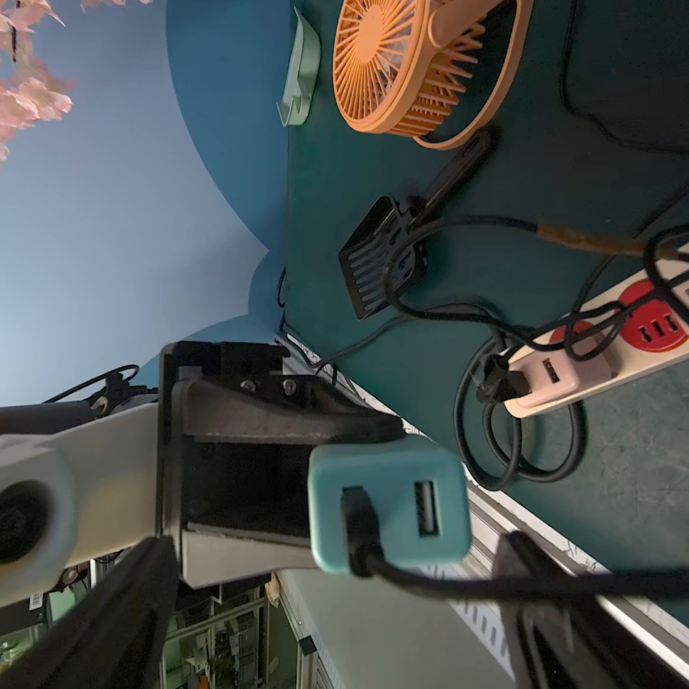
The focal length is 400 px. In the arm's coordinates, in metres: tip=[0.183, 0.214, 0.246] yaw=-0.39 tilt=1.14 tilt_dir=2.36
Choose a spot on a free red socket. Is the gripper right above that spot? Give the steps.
Free red socket: at (654, 332)
Spot straight below the gripper: (344, 568)
Offset right in the image ≈ -0.034 m (as if seen from straight overhead; perspective puts the point's pixel right of the landing spot)
Offset up in the image ≈ 0.042 m
Image right, in the arm's axes = (cos(yaw), sin(yaw)) = (cos(-0.39), sin(-0.39)) = (0.925, -0.380)
Image up, in the arm's axes = (-sin(yaw), cos(yaw)) = (0.380, 0.925)
Move = offset right * image right + offset up * image up = -0.034 * (0.925, -0.380) + 0.042 * (0.380, 0.925) = (-0.015, 0.052) m
New position = tip + move = (0.183, 0.214) + (-0.015, 0.052) = (0.168, 0.266) m
Length of the move = sqrt((-0.015)^2 + 0.052^2) = 0.054 m
Lined up (within 0.02 m)? 0.054 >= 0.02, so no
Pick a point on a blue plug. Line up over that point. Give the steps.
Blue plug: at (408, 473)
Spot straight below the gripper: (344, 568)
Offset right in the image ≈ 0.004 m
Offset up in the image ≈ 0.021 m
Image right, in the arm's axes = (cos(yaw), sin(yaw)) = (cos(-0.39), sin(-0.39)) = (0.925, -0.380)
Image up, in the arm's axes = (-sin(yaw), cos(yaw)) = (0.380, 0.925)
Move = offset right * image right + offset up * image up = 0.004 * (0.925, -0.380) + 0.021 * (0.380, 0.925) = (0.012, 0.018) m
New position = tip + move = (0.183, 0.214) + (0.012, 0.018) = (0.195, 0.232) m
Length of the move = sqrt(0.012^2 + 0.018^2) = 0.022 m
Lined up to begin with (within 0.02 m)? 0.022 >= 0.02, so no
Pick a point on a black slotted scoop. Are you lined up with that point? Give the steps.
Black slotted scoop: at (389, 221)
Spot straight below the gripper: (344, 568)
Offset right in the image ≈ -0.294 m (as if seen from straight overhead; perspective puts the point's pixel right of the landing spot)
Offset up in the image ≈ 0.133 m
Image right, in the arm's axes = (cos(yaw), sin(yaw)) = (cos(-0.39), sin(-0.39)) = (0.925, -0.380)
Image up, in the arm's axes = (-sin(yaw), cos(yaw)) = (0.380, 0.925)
Move = offset right * image right + offset up * image up = -0.294 * (0.925, -0.380) + 0.133 * (0.380, 0.925) = (-0.221, 0.235) m
New position = tip + move = (0.183, 0.214) + (-0.221, 0.235) = (-0.038, 0.449) m
Length of the move = sqrt((-0.221)^2 + 0.235^2) = 0.323 m
Lined up (within 0.02 m)? 0.323 >= 0.02, so no
